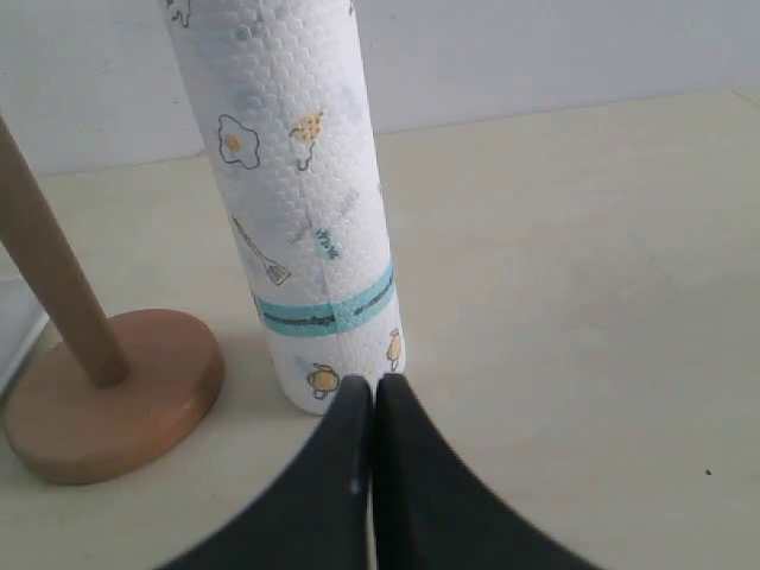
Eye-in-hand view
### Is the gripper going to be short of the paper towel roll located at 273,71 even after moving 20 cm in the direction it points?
No.

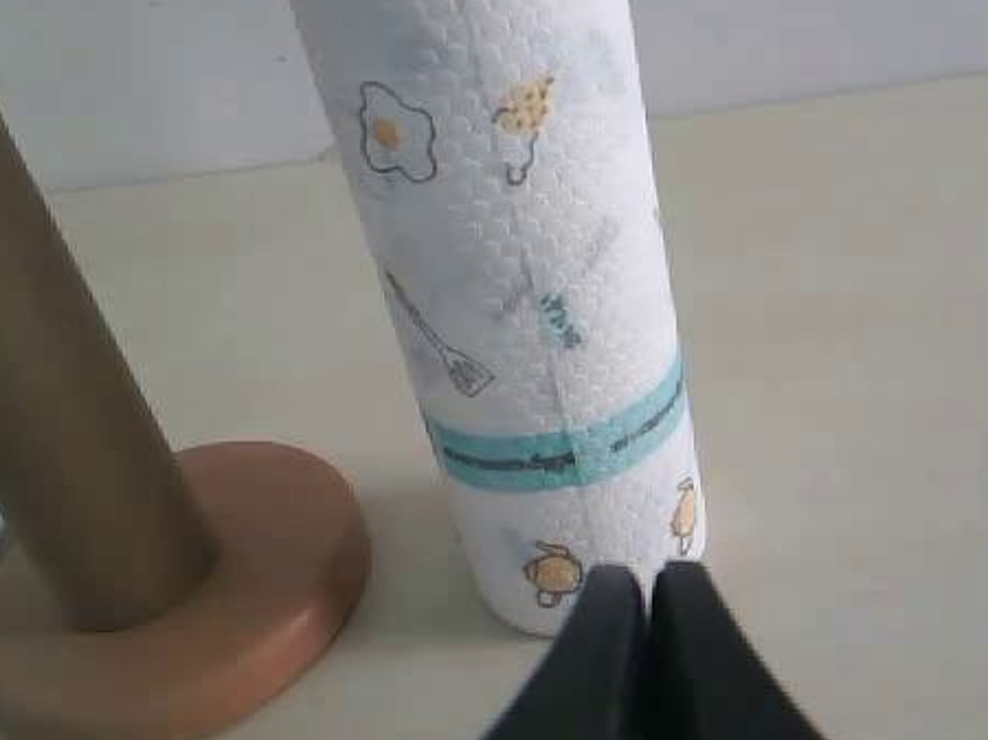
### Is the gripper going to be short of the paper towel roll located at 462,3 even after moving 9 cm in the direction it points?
Yes.

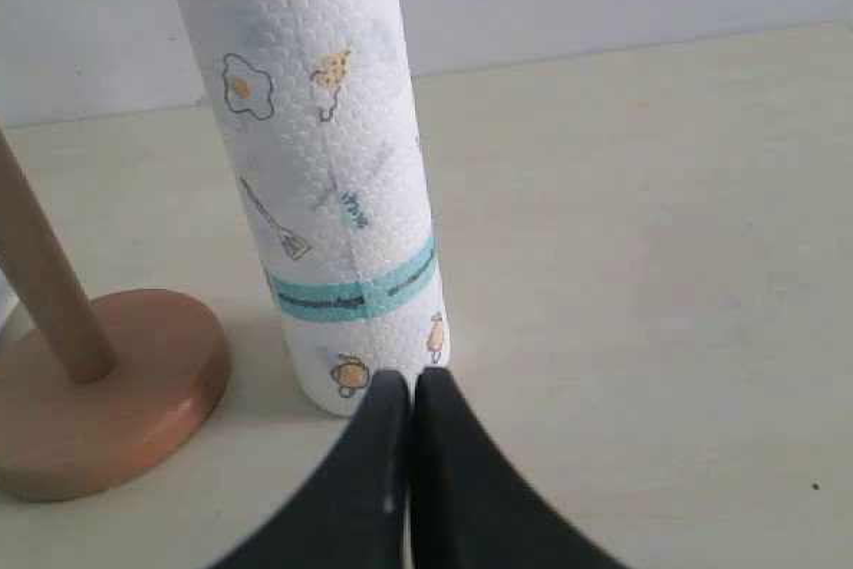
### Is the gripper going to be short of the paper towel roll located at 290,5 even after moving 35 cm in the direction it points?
No.

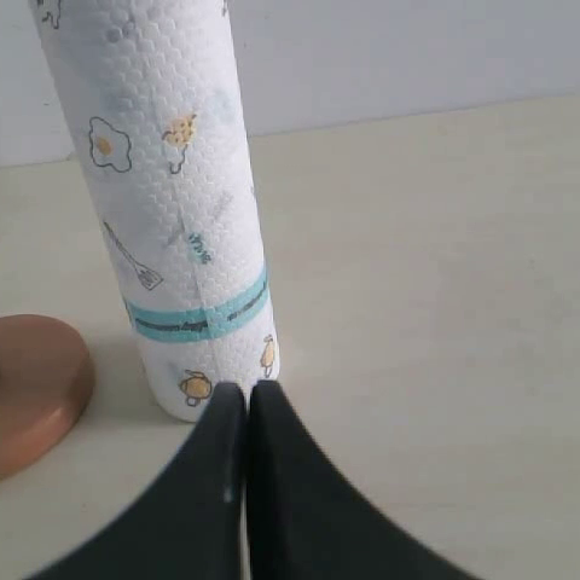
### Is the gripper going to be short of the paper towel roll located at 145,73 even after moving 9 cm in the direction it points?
Yes.

